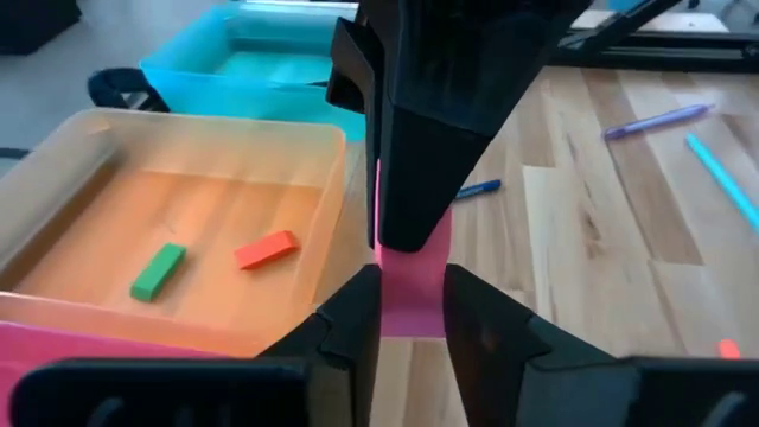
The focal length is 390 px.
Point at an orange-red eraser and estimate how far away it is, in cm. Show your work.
Location: (278, 244)
Opposite edges: (237, 261), (294, 238)
Size in the image = sqrt((294 - 237)^2 + (261 - 238)^2) = 61 px
Physical size: about 4.8 cm
Distance = focal length * physical size / size in the image = 390 * 4.8 / 61 = 30.7 cm
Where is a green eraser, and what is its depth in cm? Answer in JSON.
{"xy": [164, 262], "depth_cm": 30.3}
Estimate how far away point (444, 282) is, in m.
0.102
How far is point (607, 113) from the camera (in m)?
0.427
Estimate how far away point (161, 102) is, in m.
0.439
